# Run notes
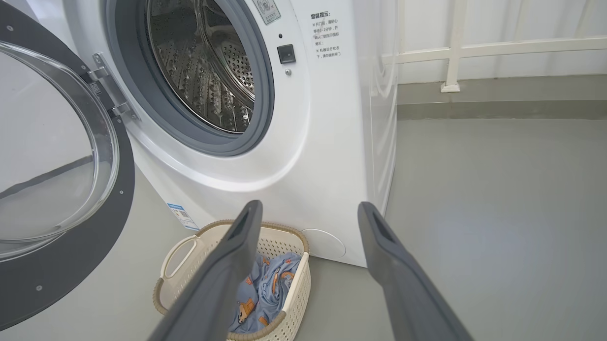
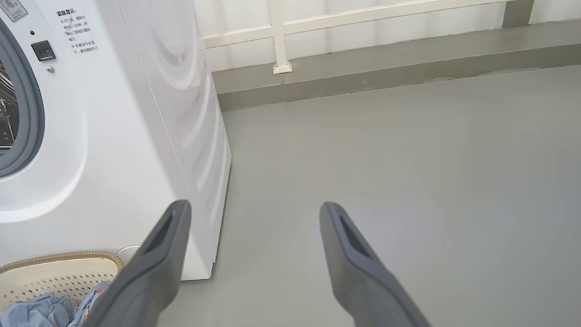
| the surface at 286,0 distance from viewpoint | 109.3 cm |
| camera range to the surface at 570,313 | 50.3 cm |
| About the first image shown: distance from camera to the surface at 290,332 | 39.5 cm |
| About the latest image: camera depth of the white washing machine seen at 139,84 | 37.6 cm |
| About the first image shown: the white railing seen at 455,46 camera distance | 86.8 cm |
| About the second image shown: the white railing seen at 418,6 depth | 110.5 cm |
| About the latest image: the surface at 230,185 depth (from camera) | 81.7 cm |
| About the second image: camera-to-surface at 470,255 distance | 59.8 cm |
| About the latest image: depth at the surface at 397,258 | 60.5 cm |
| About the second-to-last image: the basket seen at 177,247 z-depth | 49.7 cm |
